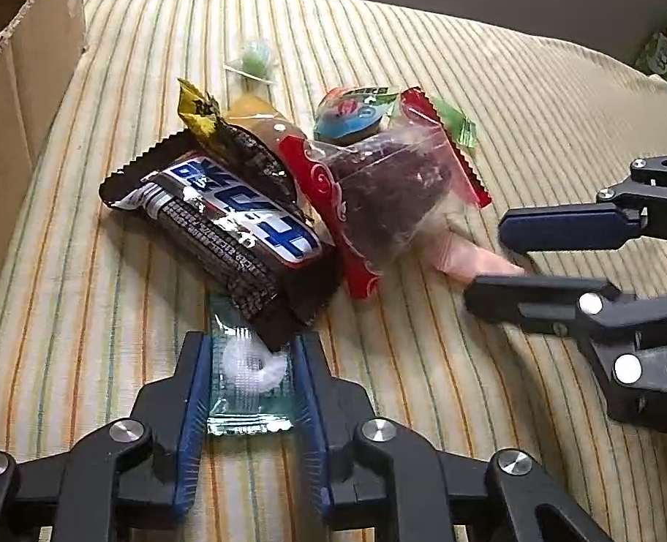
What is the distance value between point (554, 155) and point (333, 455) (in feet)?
0.72

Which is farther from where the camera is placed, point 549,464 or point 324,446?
point 549,464

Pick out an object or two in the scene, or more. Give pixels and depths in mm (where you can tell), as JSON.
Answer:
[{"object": "dark chocolate bar", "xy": [240, 219], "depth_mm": 129}, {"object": "clear-wrapped white ring candy", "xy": [251, 370]}]

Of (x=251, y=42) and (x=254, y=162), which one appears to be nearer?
(x=254, y=162)

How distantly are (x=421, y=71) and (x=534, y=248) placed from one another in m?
0.12

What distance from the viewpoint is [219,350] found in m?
0.12

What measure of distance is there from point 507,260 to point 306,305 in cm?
9.3

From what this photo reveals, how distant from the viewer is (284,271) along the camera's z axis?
12.5 cm

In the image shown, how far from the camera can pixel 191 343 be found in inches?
4.35

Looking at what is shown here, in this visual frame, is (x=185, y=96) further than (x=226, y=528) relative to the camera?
Yes

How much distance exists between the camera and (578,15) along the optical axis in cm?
63.5

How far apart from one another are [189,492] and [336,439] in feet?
0.10

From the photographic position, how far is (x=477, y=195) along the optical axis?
0.17 meters

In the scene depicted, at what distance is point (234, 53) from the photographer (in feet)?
0.67

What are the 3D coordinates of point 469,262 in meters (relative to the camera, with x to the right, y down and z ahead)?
(0.052, -0.003, 0.167)

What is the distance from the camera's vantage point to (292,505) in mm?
108

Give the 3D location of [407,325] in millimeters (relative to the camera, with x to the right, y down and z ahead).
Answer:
(25, 18, 148)

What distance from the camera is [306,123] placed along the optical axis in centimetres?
18.8
